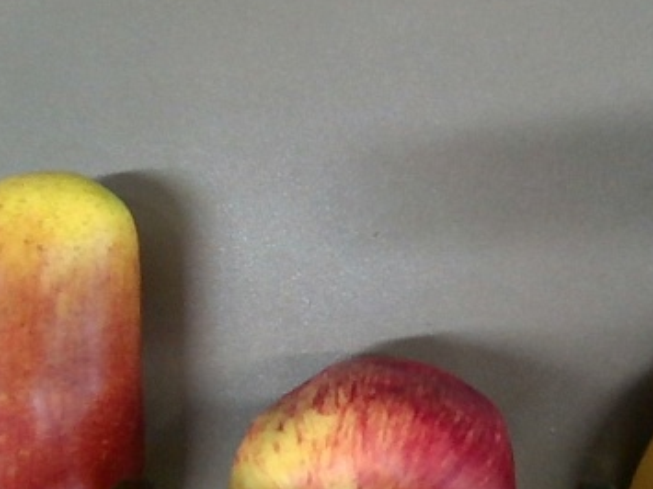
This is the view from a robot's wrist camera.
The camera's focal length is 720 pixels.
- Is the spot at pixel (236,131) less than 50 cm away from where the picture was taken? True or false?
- true
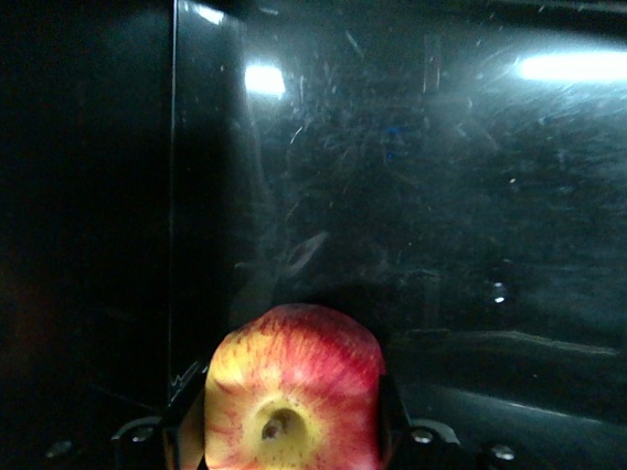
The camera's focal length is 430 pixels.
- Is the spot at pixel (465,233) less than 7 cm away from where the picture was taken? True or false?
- false
